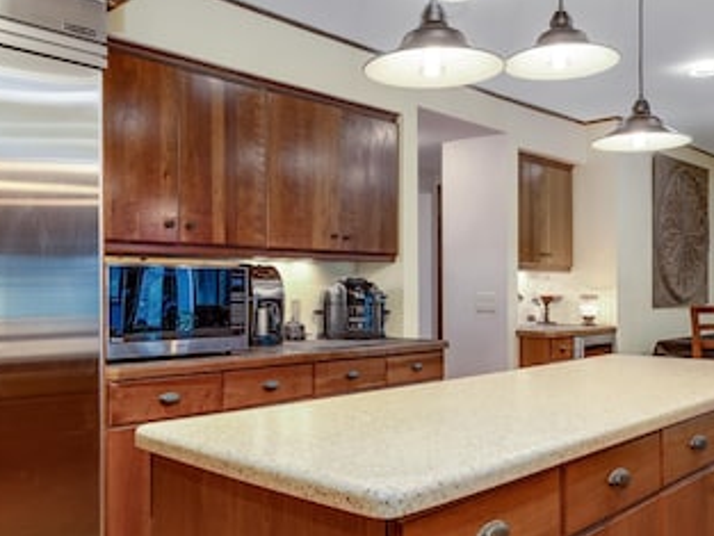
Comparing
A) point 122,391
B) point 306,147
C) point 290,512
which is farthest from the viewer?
point 306,147

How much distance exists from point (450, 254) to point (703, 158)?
3006 millimetres

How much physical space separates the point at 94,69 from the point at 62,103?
0.18 meters

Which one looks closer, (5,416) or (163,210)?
(5,416)

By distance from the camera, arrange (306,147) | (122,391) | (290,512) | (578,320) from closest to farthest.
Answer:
(290,512), (122,391), (306,147), (578,320)

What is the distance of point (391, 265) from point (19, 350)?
7.46 ft

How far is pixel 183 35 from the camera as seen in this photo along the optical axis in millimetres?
3046

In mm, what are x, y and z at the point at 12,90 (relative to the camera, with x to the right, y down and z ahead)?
(-1035, -531, 2197)

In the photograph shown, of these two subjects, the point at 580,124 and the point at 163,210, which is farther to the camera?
the point at 580,124

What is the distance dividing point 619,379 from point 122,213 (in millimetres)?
1859

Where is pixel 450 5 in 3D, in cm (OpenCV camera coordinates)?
(42, -117, 332)

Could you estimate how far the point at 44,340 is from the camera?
222 cm

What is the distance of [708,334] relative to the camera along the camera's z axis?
232 inches

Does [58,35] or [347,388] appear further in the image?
[347,388]

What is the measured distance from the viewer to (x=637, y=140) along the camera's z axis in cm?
270

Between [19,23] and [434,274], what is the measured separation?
500cm

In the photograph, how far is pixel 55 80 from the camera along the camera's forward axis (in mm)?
2298

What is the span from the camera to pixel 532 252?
17.2 feet

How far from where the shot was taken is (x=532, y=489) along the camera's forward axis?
1.27 m

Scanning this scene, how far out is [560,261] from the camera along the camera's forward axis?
5.54 m

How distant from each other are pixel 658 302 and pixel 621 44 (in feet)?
9.05

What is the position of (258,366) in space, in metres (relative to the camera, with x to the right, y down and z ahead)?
(-0.39, 0.39, 2.85)

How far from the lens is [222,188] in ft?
10.3
